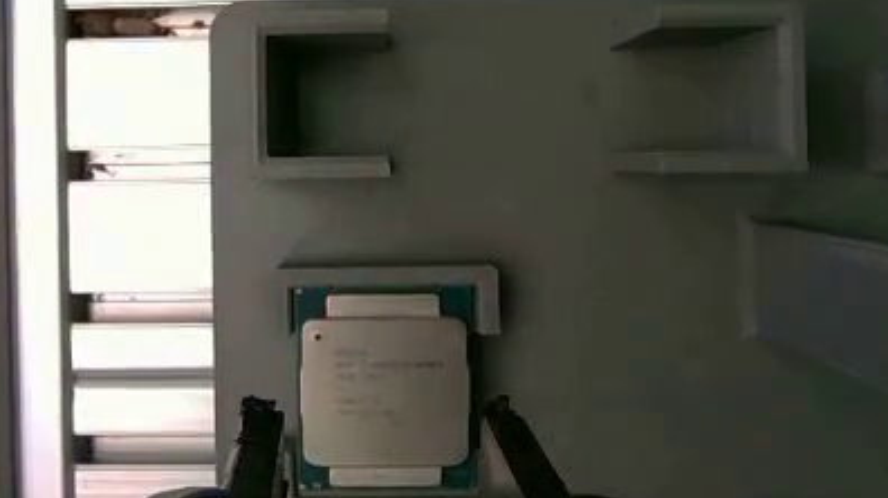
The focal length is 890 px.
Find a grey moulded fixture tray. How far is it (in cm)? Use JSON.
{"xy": [711, 70], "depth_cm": 23.5}
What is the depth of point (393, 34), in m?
0.239
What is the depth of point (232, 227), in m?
0.239
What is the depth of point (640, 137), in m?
0.236
